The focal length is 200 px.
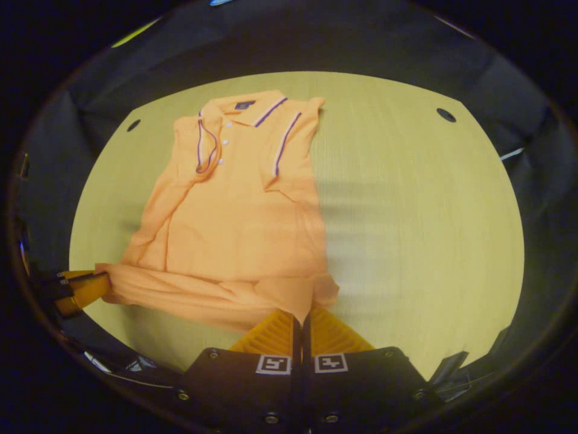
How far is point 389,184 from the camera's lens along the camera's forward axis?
230 millimetres

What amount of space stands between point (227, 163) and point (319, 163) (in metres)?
0.134

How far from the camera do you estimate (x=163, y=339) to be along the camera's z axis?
0.178 meters

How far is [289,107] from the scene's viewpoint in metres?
0.304

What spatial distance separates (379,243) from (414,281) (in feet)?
0.234

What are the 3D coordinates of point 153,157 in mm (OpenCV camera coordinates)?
(-275, -138, 301)

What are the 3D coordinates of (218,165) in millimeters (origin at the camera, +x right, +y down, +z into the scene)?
(-106, -88, 268)

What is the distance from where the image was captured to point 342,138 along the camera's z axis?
0.268 m

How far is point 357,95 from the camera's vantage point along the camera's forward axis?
31.3 centimetres

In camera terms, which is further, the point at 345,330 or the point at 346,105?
the point at 346,105

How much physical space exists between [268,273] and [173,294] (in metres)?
0.125

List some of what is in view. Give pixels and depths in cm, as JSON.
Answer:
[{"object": "orange polo shirt", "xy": [233, 217], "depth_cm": 23.1}, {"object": "pale wooden table", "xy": [419, 217], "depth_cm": 20.8}]

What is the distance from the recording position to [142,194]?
0.268m

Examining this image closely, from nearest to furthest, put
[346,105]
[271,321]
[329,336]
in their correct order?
1. [329,336]
2. [271,321]
3. [346,105]

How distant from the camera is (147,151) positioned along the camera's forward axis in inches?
12.30

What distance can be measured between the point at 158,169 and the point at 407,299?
444 millimetres

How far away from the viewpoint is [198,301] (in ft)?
0.600

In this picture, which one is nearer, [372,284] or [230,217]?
[372,284]
